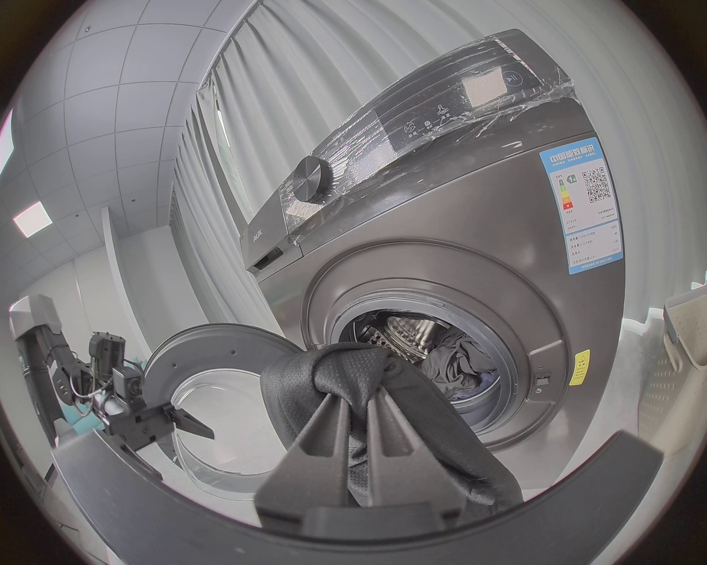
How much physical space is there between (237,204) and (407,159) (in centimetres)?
151.9

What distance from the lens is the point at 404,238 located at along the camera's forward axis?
0.197 m

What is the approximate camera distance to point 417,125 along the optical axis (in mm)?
138

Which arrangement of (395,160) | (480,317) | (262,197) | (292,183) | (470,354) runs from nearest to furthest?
(395,160) → (480,317) → (292,183) → (470,354) → (262,197)

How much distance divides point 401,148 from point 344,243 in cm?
12.8

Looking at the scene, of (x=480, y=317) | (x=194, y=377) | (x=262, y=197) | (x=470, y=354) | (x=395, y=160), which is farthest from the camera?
(x=262, y=197)

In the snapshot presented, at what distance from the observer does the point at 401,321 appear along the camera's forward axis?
0.617 m

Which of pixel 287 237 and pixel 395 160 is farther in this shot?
pixel 287 237

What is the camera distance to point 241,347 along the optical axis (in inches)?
12.51

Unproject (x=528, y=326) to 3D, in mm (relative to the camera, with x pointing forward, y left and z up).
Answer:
(158, -187, -48)

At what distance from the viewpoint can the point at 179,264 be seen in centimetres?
284.4

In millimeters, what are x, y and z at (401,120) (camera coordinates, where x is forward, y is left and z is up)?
(145, -44, 153)

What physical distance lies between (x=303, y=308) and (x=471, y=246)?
0.297 metres

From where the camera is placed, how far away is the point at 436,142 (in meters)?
0.136

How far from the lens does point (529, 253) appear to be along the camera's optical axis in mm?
133

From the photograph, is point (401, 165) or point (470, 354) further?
point (470, 354)

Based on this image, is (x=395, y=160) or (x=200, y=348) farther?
(x=200, y=348)

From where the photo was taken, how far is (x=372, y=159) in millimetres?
173

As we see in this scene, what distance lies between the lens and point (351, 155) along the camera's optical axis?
18.7 cm

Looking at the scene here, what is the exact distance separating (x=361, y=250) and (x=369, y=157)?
0.111 metres

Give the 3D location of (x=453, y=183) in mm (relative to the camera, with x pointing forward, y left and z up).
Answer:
(148, -89, 88)

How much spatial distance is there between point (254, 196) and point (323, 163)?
1.216 meters

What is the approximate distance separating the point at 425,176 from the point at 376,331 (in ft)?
1.880
